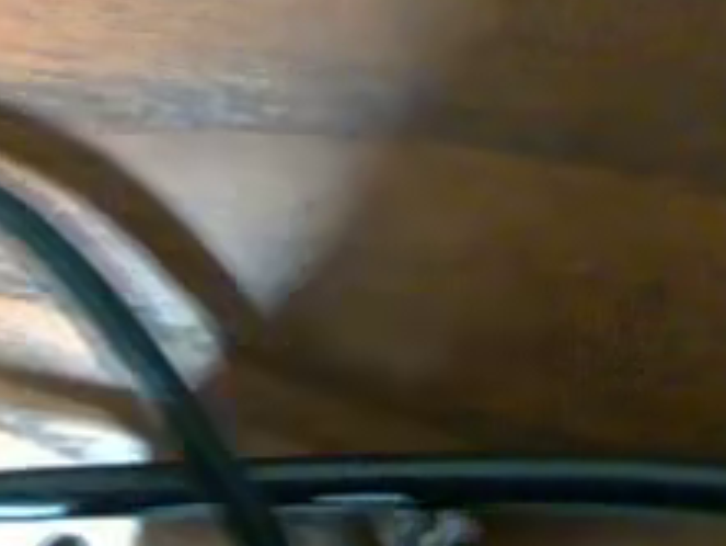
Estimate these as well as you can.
**Depth estimate for the spot at pixel (67, 527), please. [mm] Roughly is fine. Number only.**
105

**depth of the spot at pixel (481, 54)
[mm] Roughly is fine. Number only.**
89

**Report the depth value at the spot at pixel (435, 129). [mm] Roughly is fine. Number only.**
91

**Range to the spot at pixel (638, 468)? [mm] Roughly is fine. Number only.**
92

**i need the depth for the spot at pixel (241, 439)
[mm] Roughly is fine. Number only.**
100

**In three-dimensional space, how far apart are the spot at pixel (320, 340) and the spot at pixel (67, 527)? [mm] Roughly is fine. Number only.**
34

